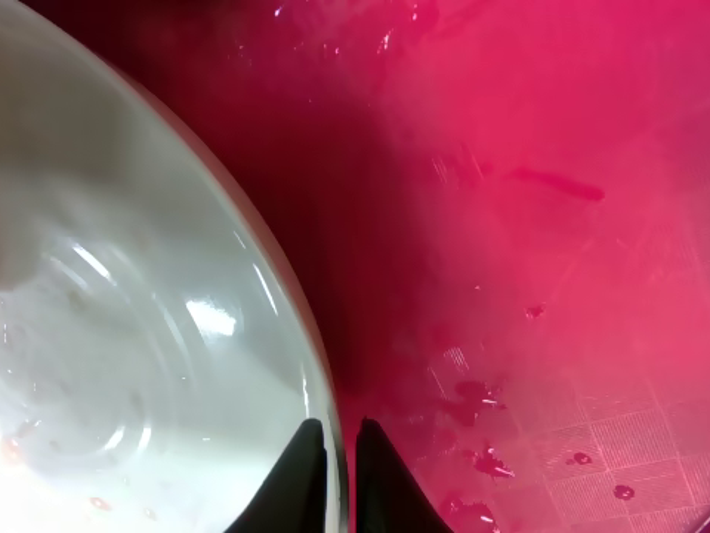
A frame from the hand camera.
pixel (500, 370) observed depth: 9.6 cm
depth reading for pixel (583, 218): 8.2 cm
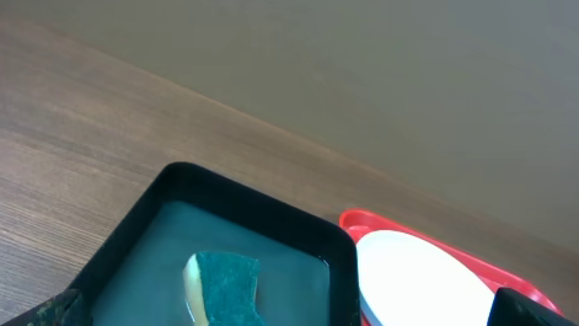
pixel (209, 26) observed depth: 56.4 cm
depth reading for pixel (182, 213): 36.2 cm
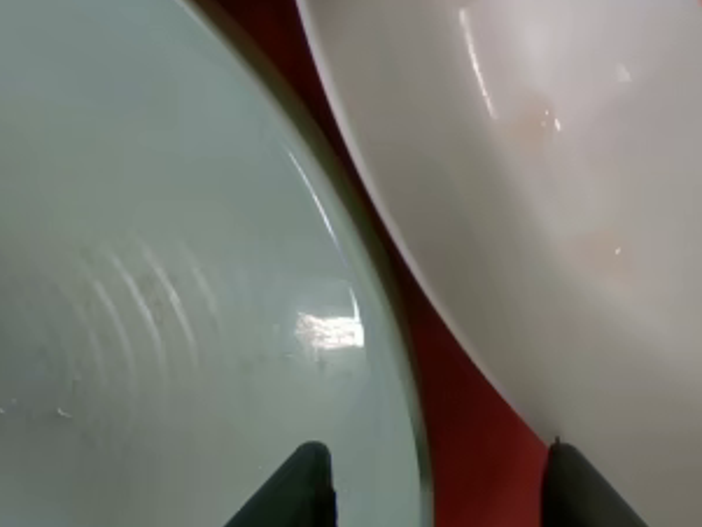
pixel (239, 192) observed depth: 10.6 cm
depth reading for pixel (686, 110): 8.2 cm
